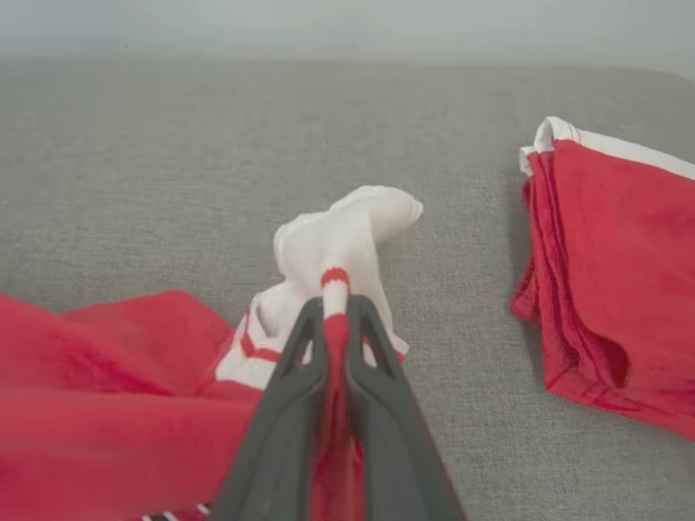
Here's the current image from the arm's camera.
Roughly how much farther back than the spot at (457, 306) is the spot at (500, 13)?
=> roughly 231 millimetres
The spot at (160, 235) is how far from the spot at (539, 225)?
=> roughly 212 millimetres
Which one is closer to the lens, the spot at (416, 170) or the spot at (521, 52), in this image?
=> the spot at (416, 170)
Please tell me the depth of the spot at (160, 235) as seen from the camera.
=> roughly 264 millimetres
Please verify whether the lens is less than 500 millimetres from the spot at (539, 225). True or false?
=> true
